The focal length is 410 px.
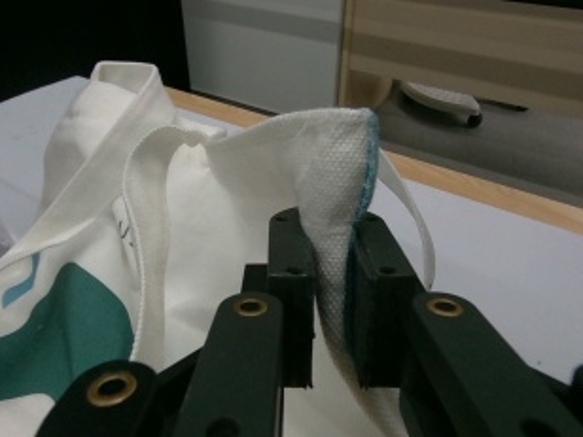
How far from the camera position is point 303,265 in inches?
3.24

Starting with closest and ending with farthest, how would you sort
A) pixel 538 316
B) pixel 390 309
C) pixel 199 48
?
pixel 390 309 → pixel 538 316 → pixel 199 48

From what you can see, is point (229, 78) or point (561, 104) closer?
point (561, 104)

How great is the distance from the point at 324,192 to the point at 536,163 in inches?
70.83

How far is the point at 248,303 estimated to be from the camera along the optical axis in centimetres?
7.3

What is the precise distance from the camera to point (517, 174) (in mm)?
1546

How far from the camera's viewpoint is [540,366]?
28.8cm

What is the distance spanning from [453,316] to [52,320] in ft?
0.89

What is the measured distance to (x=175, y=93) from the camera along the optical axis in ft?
2.18

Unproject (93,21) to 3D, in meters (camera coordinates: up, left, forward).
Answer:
(0.638, 0.640, 1.310)

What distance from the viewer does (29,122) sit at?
1.845ft

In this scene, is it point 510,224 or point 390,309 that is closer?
point 390,309

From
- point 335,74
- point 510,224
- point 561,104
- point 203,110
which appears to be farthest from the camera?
point 335,74

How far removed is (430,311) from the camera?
71 mm

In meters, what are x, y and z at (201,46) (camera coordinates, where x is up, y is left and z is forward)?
(0.717, 0.374, 1.696)

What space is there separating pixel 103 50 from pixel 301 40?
2.277 feet

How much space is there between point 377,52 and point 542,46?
49.4 cm

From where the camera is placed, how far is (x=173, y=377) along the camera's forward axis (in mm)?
64

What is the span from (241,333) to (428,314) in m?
0.03

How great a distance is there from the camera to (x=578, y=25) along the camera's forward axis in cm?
110.6

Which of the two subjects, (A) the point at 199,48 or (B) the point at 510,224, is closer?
(B) the point at 510,224

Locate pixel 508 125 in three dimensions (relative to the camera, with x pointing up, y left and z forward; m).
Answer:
(0.414, -0.967, 1.836)

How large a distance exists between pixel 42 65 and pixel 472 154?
1548 mm
